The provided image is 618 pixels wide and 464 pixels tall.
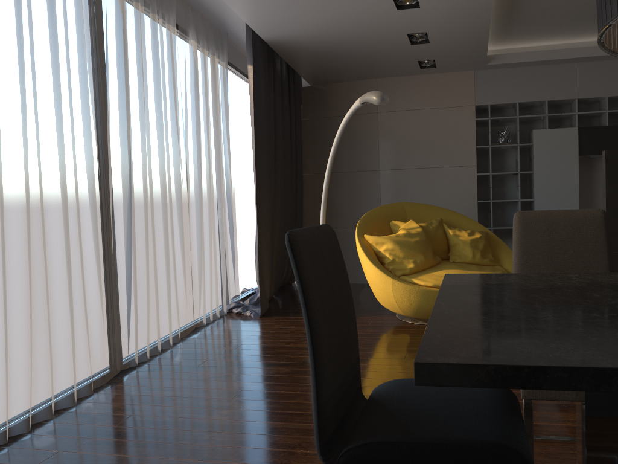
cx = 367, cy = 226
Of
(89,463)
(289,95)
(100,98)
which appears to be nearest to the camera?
(89,463)

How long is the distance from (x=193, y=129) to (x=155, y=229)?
40.2 inches

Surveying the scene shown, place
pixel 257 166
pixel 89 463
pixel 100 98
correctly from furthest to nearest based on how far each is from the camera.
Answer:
1. pixel 257 166
2. pixel 100 98
3. pixel 89 463

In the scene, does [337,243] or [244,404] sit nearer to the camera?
[337,243]

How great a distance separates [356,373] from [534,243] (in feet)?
3.35

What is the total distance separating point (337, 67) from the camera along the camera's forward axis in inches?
229

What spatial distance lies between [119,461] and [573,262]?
202 centimetres

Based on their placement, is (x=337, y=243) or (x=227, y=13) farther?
(x=227, y=13)

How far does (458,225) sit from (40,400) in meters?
3.69

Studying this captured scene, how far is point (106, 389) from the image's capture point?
3035 mm

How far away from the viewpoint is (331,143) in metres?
6.67

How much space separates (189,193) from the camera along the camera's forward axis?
14.1 feet

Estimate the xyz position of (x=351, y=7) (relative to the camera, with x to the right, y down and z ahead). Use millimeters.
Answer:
(-119, -1667, 4043)

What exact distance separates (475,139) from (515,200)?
2.78 ft

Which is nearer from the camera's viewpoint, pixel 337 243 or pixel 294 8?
pixel 337 243

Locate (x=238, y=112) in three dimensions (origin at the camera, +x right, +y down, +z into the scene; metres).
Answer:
(-1.40, -1.24, 5.77)

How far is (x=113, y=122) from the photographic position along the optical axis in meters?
3.29

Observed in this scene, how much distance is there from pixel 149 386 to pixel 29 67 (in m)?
1.80

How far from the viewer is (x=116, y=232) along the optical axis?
3291 mm

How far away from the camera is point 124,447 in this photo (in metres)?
2.30

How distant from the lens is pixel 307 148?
678 centimetres

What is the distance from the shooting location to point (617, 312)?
120 centimetres

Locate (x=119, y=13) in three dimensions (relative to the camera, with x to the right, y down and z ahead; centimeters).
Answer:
(-153, -132, 329)
